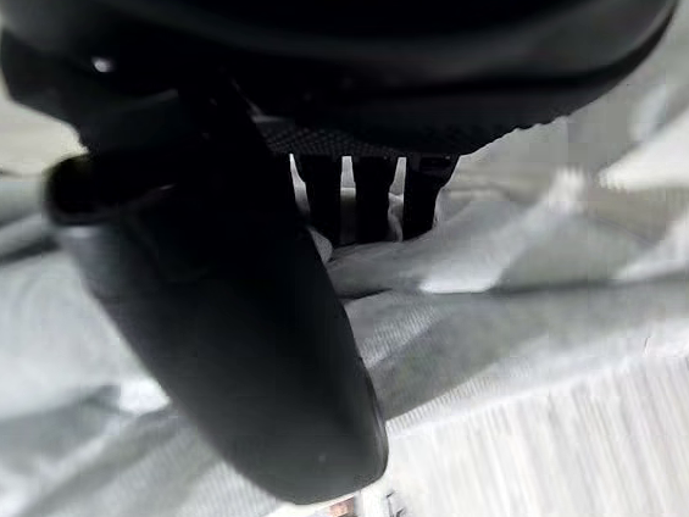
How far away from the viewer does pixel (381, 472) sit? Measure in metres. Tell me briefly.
The depth of pixel (381, 472) is 0.097m.
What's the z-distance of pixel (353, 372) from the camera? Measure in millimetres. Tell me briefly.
The distance between the lens and pixel (353, 372) is 82mm.
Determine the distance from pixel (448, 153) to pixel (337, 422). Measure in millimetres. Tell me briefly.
The direct distance between pixel (448, 153) and pixel (337, 422) works out to 66mm.
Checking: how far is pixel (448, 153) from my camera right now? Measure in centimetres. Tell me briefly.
The camera is separated from pixel (448, 153) by 8.5cm.
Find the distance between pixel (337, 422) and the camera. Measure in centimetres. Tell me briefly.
Pixel (337, 422) lies at roughly 8.0cm from the camera.
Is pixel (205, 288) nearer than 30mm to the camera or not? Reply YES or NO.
NO
